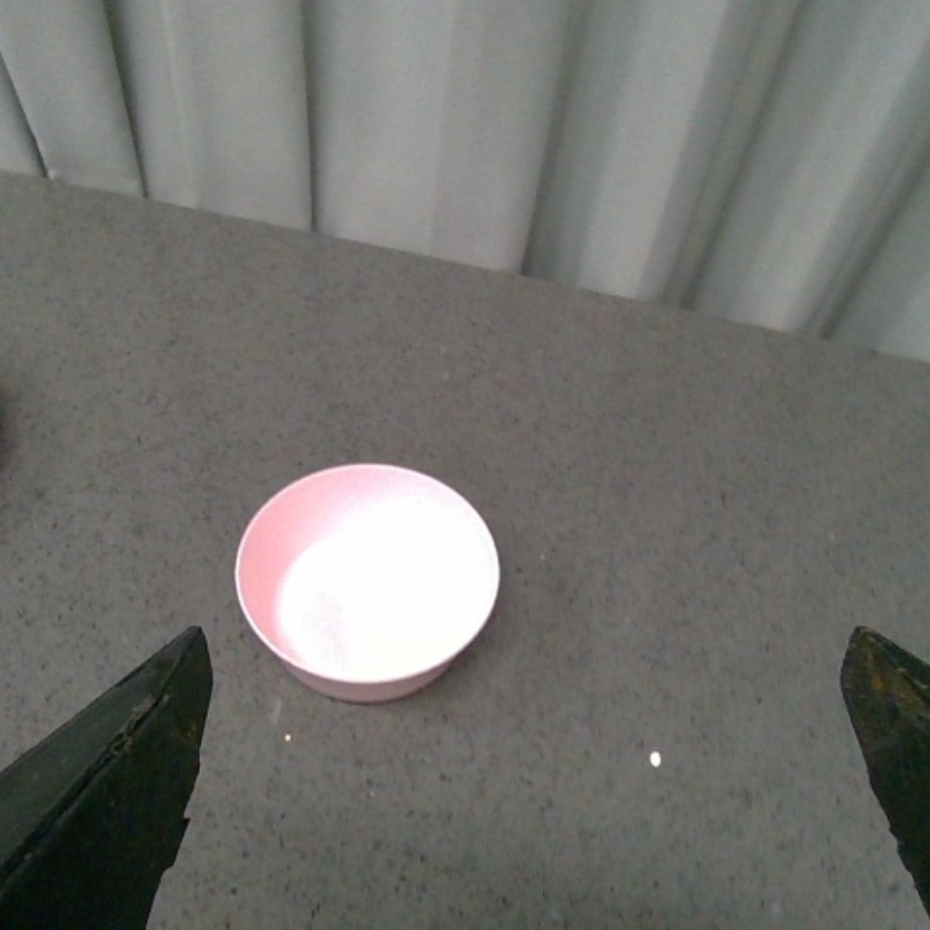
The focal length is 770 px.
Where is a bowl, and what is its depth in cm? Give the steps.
Location: (367, 562)
Edges: (281, 660), (451, 490)
Size in the image = sqrt((451 - 281)**2 + (660 - 490)**2) = 240 px
Real size ~ 11.7 cm
Depth = focal length * real size / size in the image = 770 * 11.7 / 240 = 37.5 cm
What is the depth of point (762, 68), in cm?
51.9
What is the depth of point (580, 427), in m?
0.501
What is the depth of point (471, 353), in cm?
54.0
